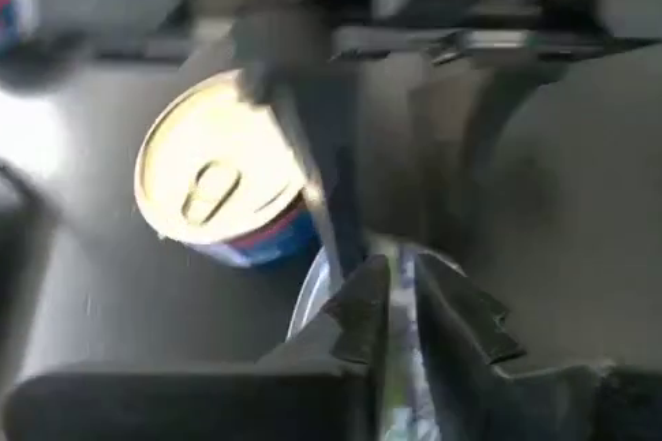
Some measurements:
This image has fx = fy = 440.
1. how should u move the fingers to reach the tin lid at pixel (219, 175) (side, height, depth)
Reply in plain English.
7.3 cm to the left, 0.1 cm up and 8.2 cm forward in the gripper frame.
